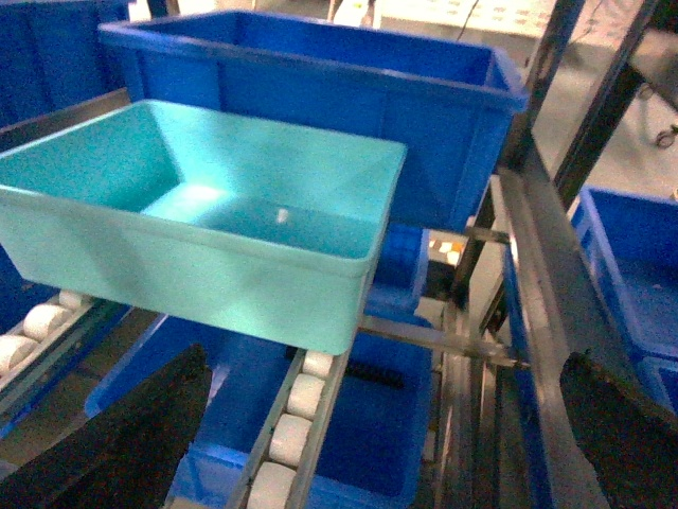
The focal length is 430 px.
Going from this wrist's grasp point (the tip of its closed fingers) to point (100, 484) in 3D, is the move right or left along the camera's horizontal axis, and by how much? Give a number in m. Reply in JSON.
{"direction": "left", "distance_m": 0.045}

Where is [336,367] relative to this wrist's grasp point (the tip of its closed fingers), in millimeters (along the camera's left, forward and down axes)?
(17, 235, 58)

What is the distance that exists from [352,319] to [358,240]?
0.177 m

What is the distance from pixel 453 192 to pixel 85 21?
666 mm

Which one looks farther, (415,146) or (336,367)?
(415,146)

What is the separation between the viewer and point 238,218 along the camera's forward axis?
0.494 metres

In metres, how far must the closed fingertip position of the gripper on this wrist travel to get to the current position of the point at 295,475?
0.198

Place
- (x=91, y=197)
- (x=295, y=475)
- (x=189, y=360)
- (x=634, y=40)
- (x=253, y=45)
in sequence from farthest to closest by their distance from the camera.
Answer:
(x=253, y=45) > (x=634, y=40) > (x=91, y=197) > (x=295, y=475) > (x=189, y=360)

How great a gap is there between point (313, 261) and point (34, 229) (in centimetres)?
22.5

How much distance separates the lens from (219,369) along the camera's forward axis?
0.778m

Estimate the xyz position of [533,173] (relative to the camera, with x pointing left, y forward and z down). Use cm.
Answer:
(-28.2, 64.4, -13.9)

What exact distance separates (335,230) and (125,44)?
0.311 metres

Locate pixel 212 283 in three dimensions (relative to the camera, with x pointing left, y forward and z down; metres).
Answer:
(0.098, 0.311, 0.014)

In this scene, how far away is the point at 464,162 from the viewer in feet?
1.515

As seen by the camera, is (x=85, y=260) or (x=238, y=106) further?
(x=238, y=106)

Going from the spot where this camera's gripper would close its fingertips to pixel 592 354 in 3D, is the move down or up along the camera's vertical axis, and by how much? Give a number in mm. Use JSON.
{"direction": "down", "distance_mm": 48}

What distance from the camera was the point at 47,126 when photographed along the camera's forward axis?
0.564 m

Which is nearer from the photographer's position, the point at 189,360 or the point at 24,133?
the point at 189,360

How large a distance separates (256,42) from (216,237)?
0.627 m

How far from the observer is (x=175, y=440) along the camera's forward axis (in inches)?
3.28

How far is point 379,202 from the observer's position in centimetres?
48.6

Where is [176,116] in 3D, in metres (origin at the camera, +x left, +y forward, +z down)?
(0.198, 0.493, -0.173)

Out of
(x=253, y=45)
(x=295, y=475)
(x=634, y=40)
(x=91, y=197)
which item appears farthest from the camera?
(x=253, y=45)

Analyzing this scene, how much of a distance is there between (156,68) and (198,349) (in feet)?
1.635

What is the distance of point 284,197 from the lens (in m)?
0.513

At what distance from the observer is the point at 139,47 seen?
470mm

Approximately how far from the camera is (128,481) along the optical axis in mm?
69
